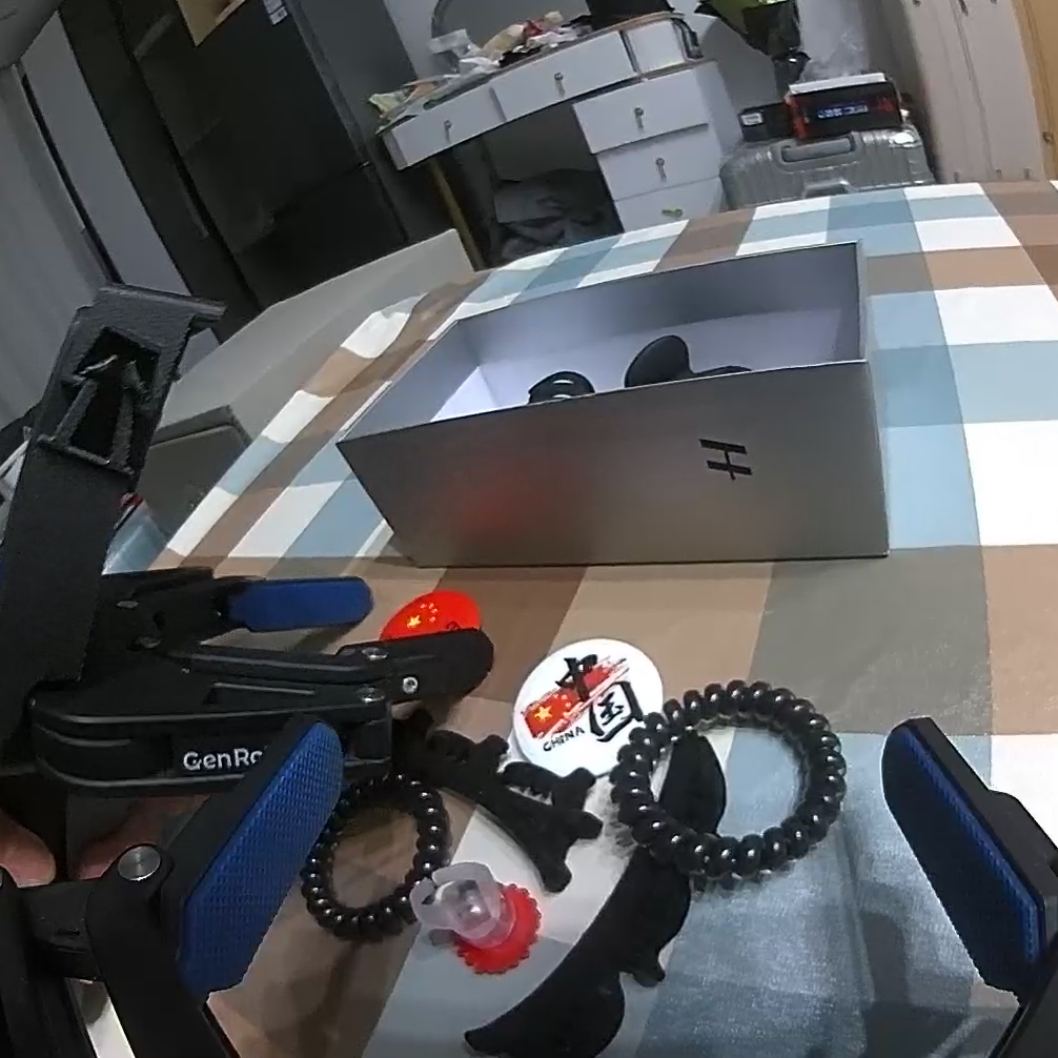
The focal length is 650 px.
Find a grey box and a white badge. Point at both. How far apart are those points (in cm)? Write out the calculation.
Grey box: pixel (764, 464), depth ≈ 17.0 cm
White badge: pixel (583, 702), depth ≈ 17.0 cm
Difference in the image plane ≈ 8.0 cm
Depth difference = 17.0 - 17.0 = 0.0 cm
Straight-line distance = sqrt(difference in the image plane^2 + depth difference^2) = sqrt(8.0^2 + 0.0^2) = 8.0 cm
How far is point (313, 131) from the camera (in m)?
1.610
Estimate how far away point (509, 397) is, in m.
0.303
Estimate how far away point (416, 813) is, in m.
0.159
